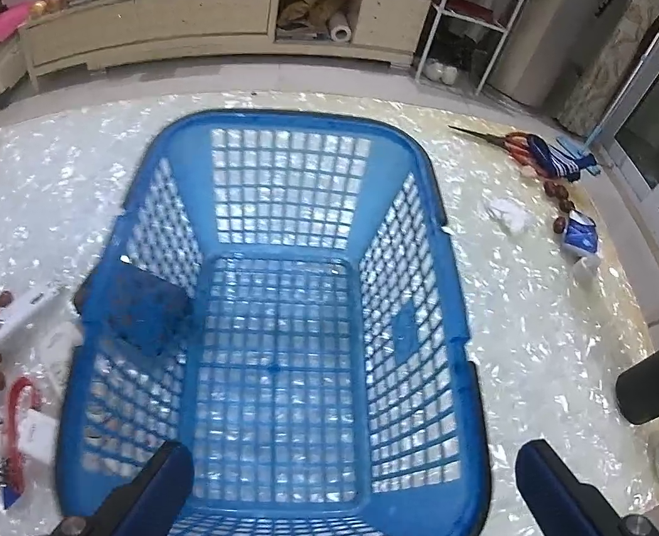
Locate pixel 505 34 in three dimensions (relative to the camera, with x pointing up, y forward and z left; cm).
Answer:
(107.3, 134.4, -73.2)

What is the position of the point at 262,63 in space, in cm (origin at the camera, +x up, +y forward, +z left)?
(89.9, 148.8, 30.0)

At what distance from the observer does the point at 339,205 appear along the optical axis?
0.321 m

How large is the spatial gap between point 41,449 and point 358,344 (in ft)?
0.912

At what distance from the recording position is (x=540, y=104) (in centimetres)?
164.5

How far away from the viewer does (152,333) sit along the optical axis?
0.227 metres

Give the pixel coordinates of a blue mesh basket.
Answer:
(278, 331)

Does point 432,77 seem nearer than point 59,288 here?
No

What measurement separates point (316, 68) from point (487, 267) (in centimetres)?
143.1

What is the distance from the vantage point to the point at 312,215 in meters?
0.330

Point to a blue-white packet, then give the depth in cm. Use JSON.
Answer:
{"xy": [582, 236], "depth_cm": 41.9}

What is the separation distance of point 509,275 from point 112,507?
415mm

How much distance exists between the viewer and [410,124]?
1.740 feet

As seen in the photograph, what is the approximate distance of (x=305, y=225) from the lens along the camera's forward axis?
0.336 meters

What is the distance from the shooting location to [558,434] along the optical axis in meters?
0.293

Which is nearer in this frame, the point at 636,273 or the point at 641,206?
the point at 636,273

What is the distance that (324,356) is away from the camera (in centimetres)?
30.9

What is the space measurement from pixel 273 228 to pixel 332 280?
71 mm

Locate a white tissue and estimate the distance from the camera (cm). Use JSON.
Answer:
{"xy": [507, 214], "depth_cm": 43.5}

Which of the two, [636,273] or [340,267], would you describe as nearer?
[340,267]
